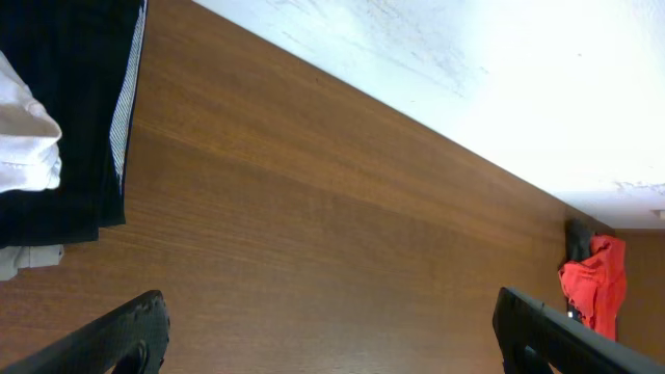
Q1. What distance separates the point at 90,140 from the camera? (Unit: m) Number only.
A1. 0.250

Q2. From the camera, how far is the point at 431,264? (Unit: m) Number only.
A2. 0.519

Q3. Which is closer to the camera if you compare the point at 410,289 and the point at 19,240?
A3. point at 19,240

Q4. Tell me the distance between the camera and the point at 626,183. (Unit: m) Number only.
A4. 0.634

